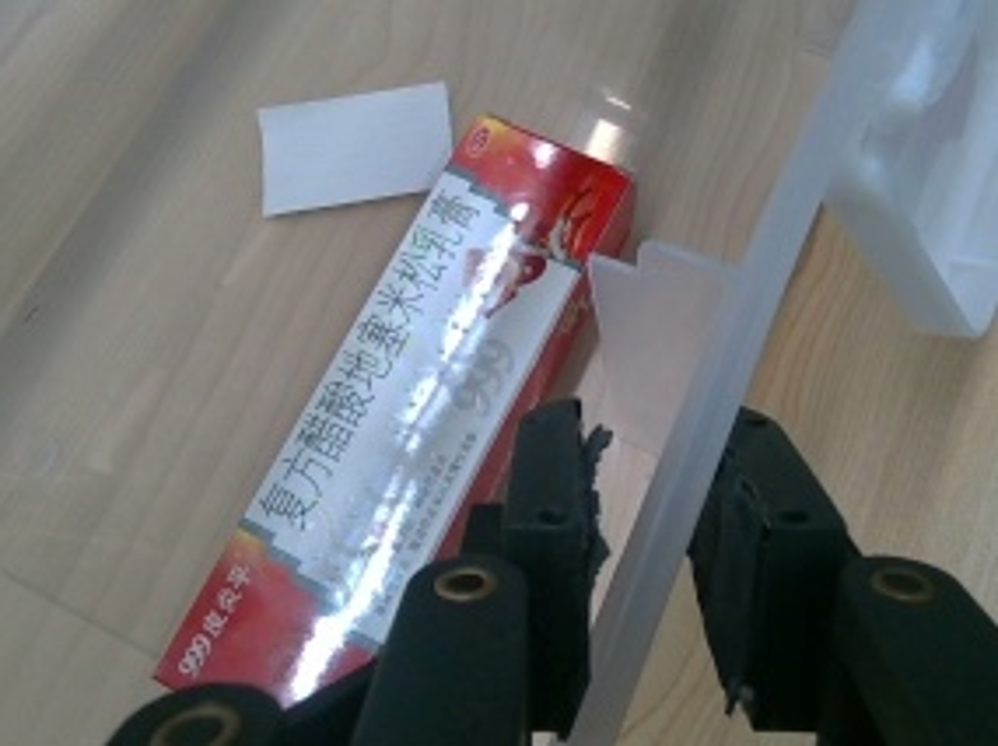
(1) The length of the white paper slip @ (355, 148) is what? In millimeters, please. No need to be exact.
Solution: ~52 mm
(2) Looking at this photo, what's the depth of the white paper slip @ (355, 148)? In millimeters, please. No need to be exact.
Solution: ~206 mm
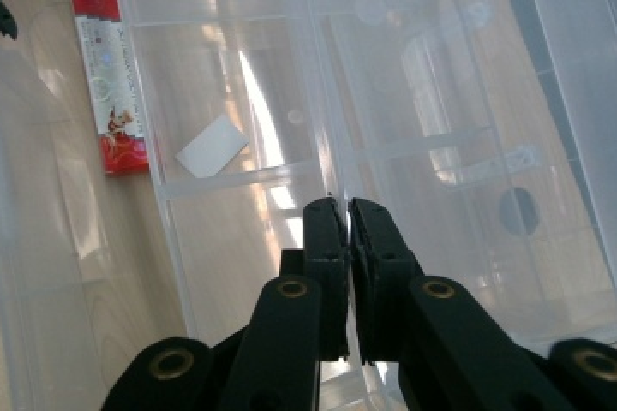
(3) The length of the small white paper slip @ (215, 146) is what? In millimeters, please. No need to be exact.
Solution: ~51 mm
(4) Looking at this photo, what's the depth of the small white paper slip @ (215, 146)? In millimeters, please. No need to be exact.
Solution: ~296 mm
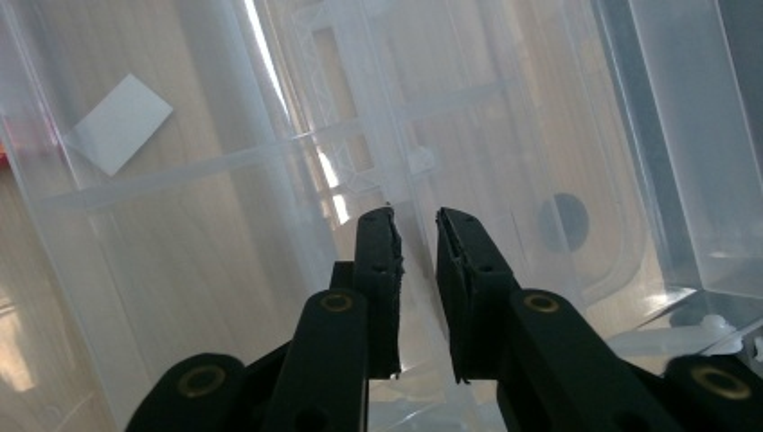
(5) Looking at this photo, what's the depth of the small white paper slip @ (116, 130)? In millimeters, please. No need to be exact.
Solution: ~220 mm
